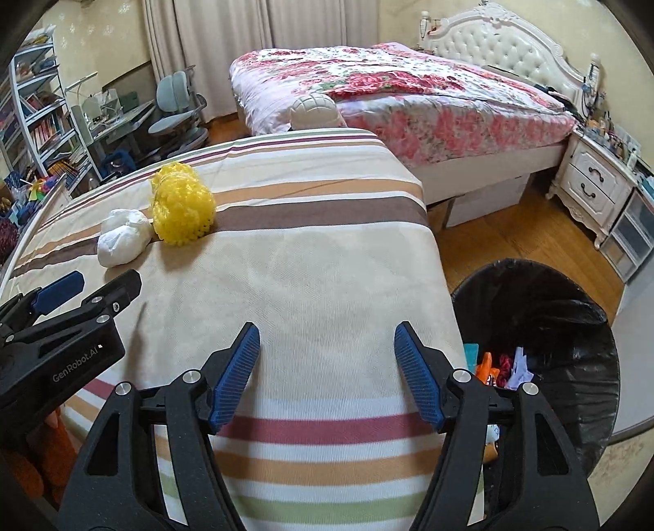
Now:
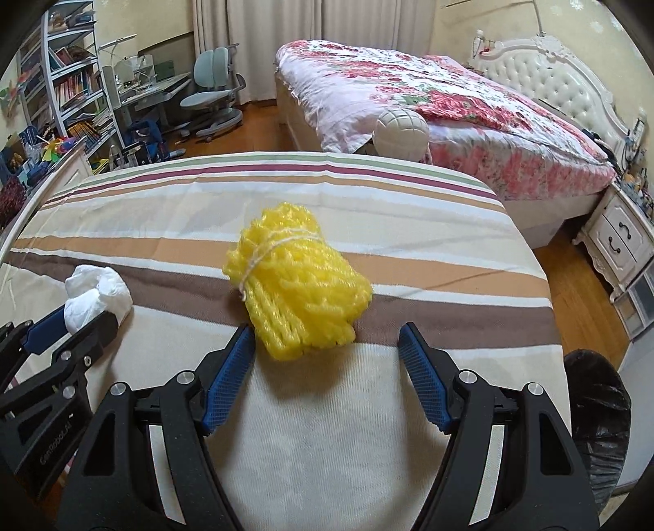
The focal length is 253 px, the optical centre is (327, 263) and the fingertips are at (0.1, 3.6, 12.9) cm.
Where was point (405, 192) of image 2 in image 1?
[283, 150]
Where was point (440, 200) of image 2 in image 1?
[315, 148]
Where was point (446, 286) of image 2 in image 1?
[291, 194]
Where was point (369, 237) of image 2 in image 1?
[244, 180]
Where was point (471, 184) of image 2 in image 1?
[351, 133]
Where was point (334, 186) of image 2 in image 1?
[233, 158]
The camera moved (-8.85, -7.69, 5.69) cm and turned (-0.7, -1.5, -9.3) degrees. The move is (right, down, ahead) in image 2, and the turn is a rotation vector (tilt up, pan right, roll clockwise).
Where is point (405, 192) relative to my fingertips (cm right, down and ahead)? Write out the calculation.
In image 1: (283, 150)
Lens distortion: too large to triangulate
Depth ~ 20.4 cm
Right of the camera ~ 6.6 cm
Down from the camera ~ -6.1 cm
Offset = (right, down, depth) - fingertips = (6.6, -6.1, 20.4) - (0.1, 3.6, 12.9) = (6.5, -9.7, 7.5) cm
Between the fingers? no
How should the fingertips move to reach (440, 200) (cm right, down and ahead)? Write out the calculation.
In image 1: (315, 148)
Lens distortion: too large to triangulate
Depth ~ 20.2 cm
Right of the camera ~ 9.9 cm
Down from the camera ~ -5.6 cm
Offset = (right, down, depth) - fingertips = (9.9, -5.6, 20.2) - (0.1, 3.6, 12.9) = (9.8, -9.2, 7.3) cm
Between the fingers? no
